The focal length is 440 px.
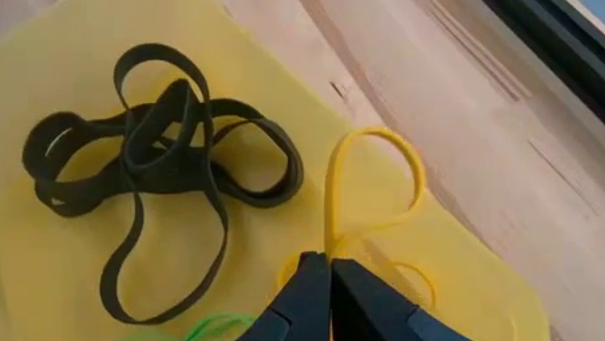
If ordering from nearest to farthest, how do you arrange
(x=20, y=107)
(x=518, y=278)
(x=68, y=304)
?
(x=518, y=278) → (x=68, y=304) → (x=20, y=107)

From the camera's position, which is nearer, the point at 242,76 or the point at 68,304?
the point at 68,304

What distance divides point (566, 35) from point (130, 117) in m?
0.238

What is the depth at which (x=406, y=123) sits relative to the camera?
238mm

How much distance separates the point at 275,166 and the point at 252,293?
6.7 cm

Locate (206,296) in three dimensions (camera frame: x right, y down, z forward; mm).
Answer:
(-46, 61, 205)

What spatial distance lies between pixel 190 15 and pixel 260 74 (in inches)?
1.95

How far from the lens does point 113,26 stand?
234mm

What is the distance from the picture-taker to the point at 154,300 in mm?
207

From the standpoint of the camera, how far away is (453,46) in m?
0.258

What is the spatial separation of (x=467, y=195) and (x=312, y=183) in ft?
0.252

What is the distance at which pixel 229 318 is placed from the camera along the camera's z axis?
199 millimetres

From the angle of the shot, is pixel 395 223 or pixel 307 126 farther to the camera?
pixel 307 126

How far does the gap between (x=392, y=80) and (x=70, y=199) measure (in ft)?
0.614

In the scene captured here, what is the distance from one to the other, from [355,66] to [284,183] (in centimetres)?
8.9

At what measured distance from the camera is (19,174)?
249 millimetres

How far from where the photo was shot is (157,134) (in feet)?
0.731

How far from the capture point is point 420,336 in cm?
6.4

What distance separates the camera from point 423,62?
0.836 feet

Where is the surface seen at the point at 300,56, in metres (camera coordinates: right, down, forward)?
(-0.001, -0.069, 0.267)

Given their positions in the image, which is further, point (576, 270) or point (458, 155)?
point (458, 155)

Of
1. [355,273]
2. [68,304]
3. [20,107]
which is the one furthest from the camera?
[20,107]

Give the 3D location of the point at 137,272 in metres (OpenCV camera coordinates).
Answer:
(-0.084, 0.051, 0.215)
